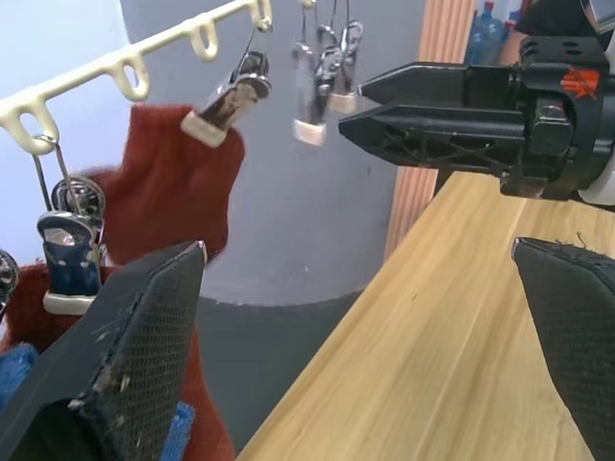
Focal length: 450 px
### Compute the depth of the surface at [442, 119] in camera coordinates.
6.2 inches

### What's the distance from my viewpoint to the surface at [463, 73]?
7.5 inches

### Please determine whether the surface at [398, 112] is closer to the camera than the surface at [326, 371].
yes

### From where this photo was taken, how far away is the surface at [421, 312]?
15.6 inches

